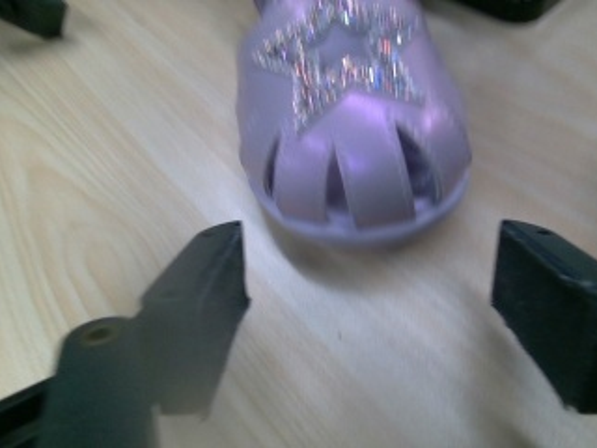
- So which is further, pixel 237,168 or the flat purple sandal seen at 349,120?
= pixel 237,168
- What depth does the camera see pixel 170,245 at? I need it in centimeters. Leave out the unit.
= 14.1
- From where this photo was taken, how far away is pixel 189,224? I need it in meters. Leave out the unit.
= 0.144
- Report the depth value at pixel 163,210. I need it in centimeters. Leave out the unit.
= 14.9
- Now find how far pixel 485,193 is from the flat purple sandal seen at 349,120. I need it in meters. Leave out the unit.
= 0.060
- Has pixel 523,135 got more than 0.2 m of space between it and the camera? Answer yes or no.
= No.
